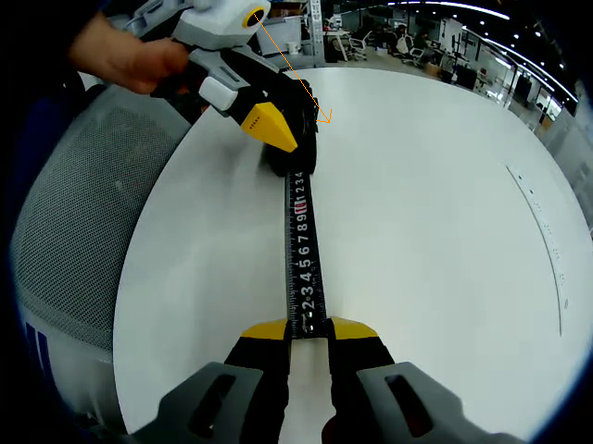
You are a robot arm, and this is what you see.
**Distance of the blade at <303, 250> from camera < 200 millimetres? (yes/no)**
yes

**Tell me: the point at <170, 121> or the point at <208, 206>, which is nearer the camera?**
point at <208, 206>

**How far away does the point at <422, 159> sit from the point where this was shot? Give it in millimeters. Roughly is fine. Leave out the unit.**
200

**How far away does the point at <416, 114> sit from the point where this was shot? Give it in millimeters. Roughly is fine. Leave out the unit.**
261

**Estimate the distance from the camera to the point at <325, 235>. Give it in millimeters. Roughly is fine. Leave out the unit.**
163

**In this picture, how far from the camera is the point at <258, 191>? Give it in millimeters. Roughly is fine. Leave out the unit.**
195

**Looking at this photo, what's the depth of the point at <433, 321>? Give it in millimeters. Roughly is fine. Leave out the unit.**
115

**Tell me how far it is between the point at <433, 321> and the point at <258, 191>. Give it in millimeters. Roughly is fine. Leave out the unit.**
199

